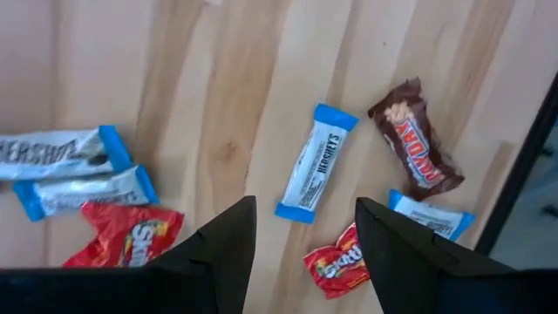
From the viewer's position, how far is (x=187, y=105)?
0.202 m

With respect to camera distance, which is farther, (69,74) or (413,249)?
(69,74)

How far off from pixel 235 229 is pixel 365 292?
0.244 metres

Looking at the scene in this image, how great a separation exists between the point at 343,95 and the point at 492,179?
16.4cm

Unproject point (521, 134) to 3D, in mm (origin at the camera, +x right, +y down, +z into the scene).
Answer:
(211, -22, 245)

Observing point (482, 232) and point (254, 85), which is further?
point (482, 232)

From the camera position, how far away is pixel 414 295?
0.068 meters

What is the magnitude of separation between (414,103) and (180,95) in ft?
0.552

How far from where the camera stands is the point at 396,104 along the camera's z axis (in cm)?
20.6

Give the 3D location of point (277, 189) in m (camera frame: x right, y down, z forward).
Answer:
(-0.003, 0.024, 0.231)

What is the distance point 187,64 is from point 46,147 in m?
0.107

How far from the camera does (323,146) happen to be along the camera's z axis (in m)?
0.213

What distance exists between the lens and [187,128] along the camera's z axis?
207 mm

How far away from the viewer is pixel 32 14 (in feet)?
0.573

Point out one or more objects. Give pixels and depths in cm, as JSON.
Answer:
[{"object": "blue-and-white bar", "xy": [316, 163], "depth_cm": 21.5}]

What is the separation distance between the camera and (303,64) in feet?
0.672

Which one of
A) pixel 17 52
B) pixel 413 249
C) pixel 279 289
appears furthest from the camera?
pixel 279 289

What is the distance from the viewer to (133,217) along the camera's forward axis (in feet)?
0.680
